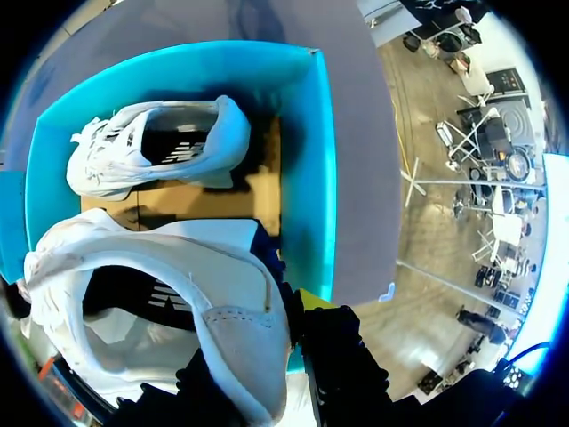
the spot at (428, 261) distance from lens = 1.467 m
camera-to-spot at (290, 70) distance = 0.136 m
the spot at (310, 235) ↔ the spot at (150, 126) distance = 0.225 m
